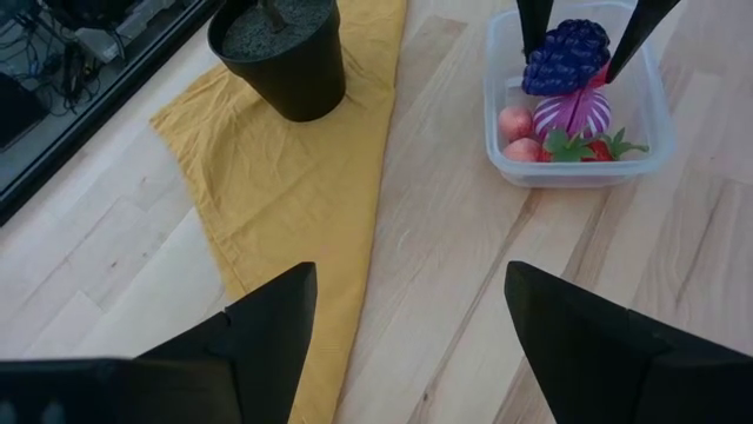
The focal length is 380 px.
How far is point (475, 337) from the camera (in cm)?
26.8
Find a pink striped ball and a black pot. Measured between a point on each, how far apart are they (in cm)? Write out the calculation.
Pink striped ball: pixel (577, 112), depth ≈ 28.7 cm
Black pot: pixel (297, 77), depth ≈ 33.2 cm
Offset across the image ≈ 22.6 cm
Depth offset = 33.2 − 28.7 = 4.5 cm
Distance = √(offset across the image² + depth offset²) = √(22.6² + 4.5²) = 23.0 cm
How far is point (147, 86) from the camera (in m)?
0.48
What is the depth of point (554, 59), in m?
0.28
